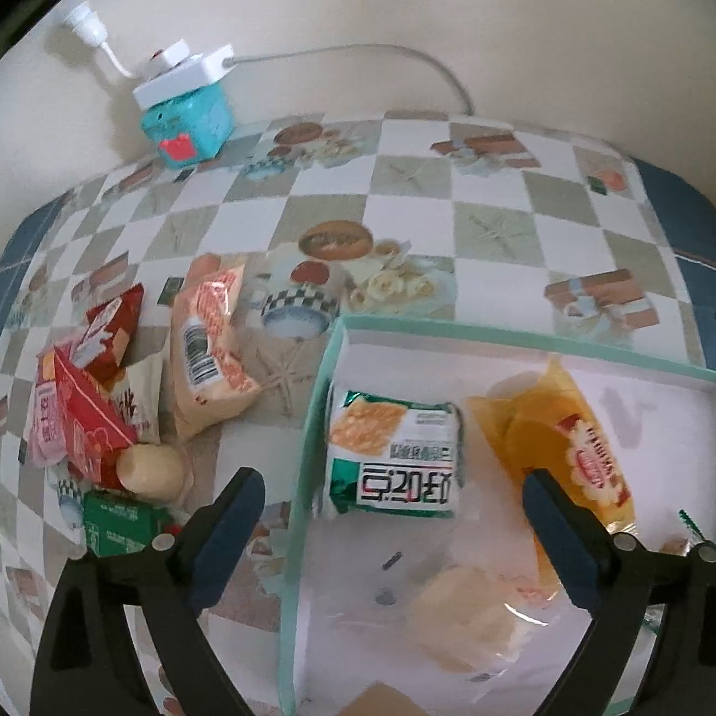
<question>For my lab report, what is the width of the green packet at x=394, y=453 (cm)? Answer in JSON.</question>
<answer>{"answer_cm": 6.0}</answer>
